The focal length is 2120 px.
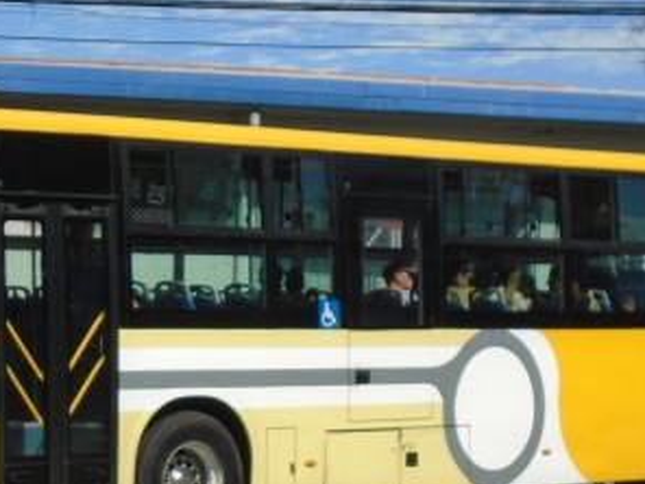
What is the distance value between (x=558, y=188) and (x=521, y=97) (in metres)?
14.5

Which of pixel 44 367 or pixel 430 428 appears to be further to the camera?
pixel 430 428

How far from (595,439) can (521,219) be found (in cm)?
227

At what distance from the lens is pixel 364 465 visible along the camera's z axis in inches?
703

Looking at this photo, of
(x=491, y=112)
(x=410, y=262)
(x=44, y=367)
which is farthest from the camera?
(x=491, y=112)

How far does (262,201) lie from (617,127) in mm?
19203

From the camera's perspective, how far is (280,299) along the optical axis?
1725cm

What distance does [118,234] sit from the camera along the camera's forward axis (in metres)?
16.1

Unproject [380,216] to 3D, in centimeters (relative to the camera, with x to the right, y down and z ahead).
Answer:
(49, -21, 1813)

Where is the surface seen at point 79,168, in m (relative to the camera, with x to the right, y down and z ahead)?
(-1.83, -0.55, 15.93)

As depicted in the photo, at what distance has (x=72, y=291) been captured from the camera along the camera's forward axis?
51.8 feet

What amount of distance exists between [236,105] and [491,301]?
42.7 ft

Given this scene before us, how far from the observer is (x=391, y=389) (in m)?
18.1

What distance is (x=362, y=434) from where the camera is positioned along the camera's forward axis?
58.5 ft

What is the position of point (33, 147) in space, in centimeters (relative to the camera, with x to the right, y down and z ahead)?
(-213, -70, 1564)

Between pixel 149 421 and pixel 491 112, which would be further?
pixel 491 112

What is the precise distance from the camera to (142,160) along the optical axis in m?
16.4

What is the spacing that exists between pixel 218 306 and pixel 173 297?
0.49 metres

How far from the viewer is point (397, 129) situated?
33.5m

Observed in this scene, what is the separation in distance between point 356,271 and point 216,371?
1.82 metres

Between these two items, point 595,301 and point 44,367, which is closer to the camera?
point 44,367

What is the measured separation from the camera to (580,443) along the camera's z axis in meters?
19.8

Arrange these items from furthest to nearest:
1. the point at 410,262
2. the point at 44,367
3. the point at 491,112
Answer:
the point at 491,112
the point at 410,262
the point at 44,367
